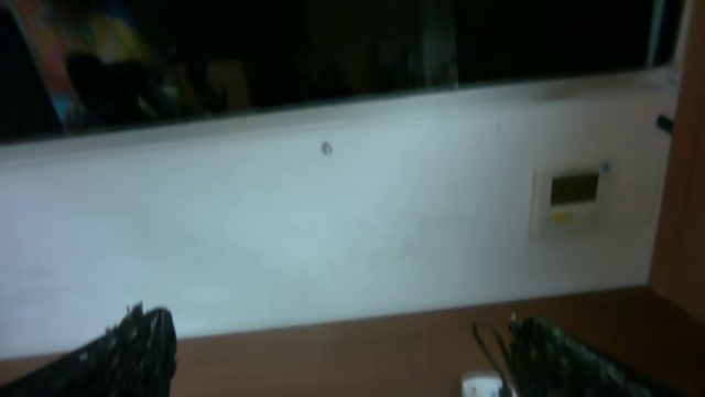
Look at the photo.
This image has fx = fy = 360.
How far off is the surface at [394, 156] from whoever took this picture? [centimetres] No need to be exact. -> 58 cm
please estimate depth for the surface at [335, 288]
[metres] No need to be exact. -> 0.67 m
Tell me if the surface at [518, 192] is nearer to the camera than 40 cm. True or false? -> false
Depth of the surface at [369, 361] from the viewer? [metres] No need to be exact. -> 0.58 m
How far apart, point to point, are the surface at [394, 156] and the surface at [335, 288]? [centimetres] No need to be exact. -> 27 cm
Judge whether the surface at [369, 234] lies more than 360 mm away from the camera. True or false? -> true
